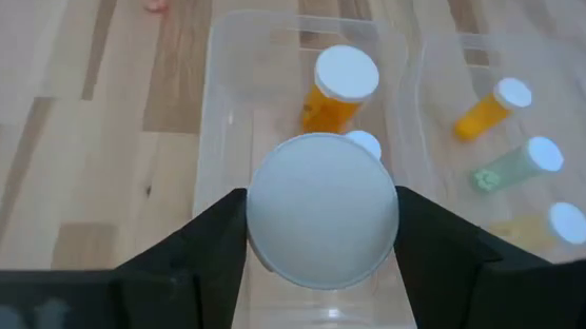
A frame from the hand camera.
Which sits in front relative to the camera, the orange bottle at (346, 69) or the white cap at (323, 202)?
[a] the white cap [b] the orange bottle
a
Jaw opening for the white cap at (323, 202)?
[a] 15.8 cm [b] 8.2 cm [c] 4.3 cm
c
